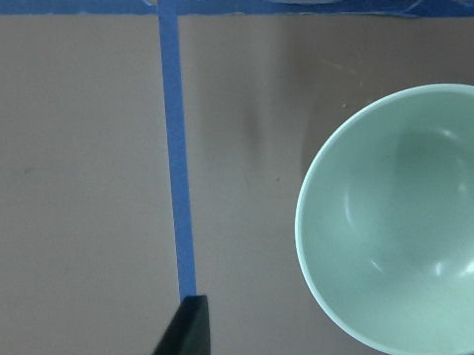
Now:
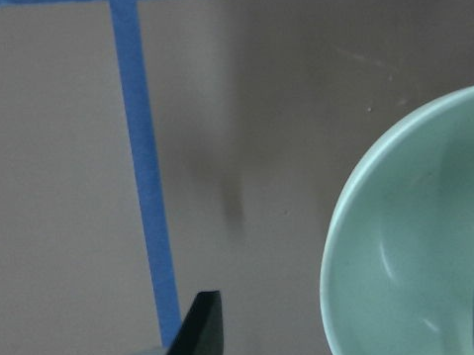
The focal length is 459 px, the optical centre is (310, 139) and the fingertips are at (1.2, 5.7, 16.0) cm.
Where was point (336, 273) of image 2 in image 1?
[309, 225]
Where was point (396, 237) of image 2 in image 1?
[359, 203]
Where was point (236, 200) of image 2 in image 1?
[241, 168]
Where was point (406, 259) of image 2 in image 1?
[367, 221]
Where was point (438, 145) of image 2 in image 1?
[387, 131]
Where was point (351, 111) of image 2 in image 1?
[330, 106]
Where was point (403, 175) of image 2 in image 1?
[363, 155]
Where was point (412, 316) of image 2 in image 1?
[370, 266]
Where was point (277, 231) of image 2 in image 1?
[271, 194]
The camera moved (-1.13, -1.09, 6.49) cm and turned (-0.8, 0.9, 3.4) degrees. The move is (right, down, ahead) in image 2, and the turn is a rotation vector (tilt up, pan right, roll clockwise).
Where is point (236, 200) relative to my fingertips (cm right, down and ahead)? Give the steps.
In image 1: (241, 168)
Lens distortion: small
Corrected for the turn = (241, 168) rotated by (0.8, -0.9, -3.4) degrees = (235, 166)
Shift in y = 166 - 200 = -34 px
Pixels from centre = 166 - 139 = 27 px
Depth = (focal length * move down - pixels from centre * move ahead) / shift = (459 * (-1.09) - 27 * 6.49) / (-34) = (-500.31 - 175.23) / (-34) = -675.54 / (-34) = 19.9 cm
Right of the camera = (x - centre x) * depth / focal length = (236 - 310) * 19.9 / 459 = -3.2 cm
Down from the camera = (y - centre y) * depth / focal length = (200 - 139) * 19.9 / 459 = 2.6 cm
From the fingertips = (right, down, depth) - fingertips = (-3.2, 2.6, 19.9) - (1.2, 5.7, 16.0) = (-4.4, -3.1, 3.9) cm
Is that point where the fingertips would close? no
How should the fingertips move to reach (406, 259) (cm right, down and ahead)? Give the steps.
In image 1: (367, 221)
Lens distortion: small
Corrected for the turn = (367, 221) rotated by (0.8, -0.9, -3.4) degrees = (364, 211)
Shift in y = 211 - 259 = -48 px
Pixels from centre = 211 - 139 = 72 px
Depth = (focal length * move down - pixels from centre * move ahead) / shift = (459 * (-1.09) - 72 * 6.49) / (-48) = (-500.31 - 467.28) / (-48) = -967.59 / (-48) = 20.2 cm
Right of the camera = (x - centre x) * depth / focal length = (406 - 310) * 20.2 / 459 = 4.2 cm
Down from the camera = (y - centre y) * depth / focal length = (259 - 139) * 20.2 / 459 = 5.3 cm
From the fingertips = (right, down, depth) - fingertips = (4.2, 5.3, 20.2) - (1.2, 5.7, 16.0) = (3.0, -0.4, 4.2) cm
Is that point where the fingertips would close? no
